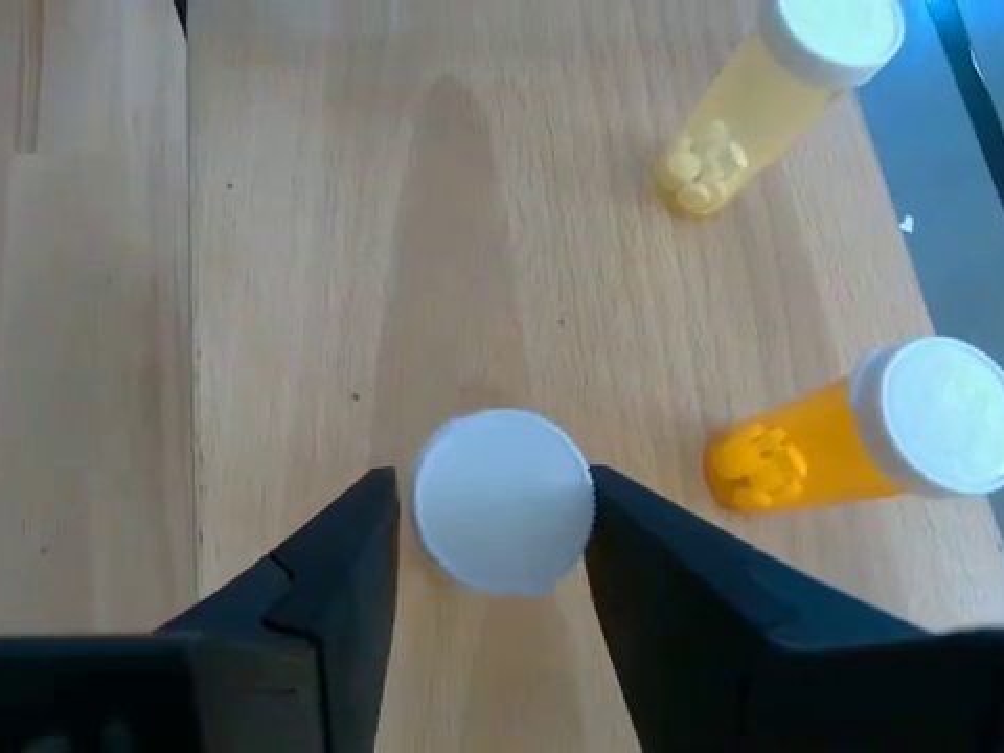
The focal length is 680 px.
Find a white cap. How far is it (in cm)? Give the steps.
Position in the image: (503, 488)
Endpoints: (503, 411), (503, 592)
Span in the image = 592 − 411 = 181 px
Real span ≈ 2.5 cm
Depth = focal length × real span ÷ span in the image = 680 × 2.5 ÷ 181 = 9.4 cm
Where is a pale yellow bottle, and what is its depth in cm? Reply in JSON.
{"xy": [820, 44], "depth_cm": 12.9}
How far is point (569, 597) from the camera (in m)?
0.157
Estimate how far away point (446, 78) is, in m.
0.193
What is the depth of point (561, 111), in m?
0.196
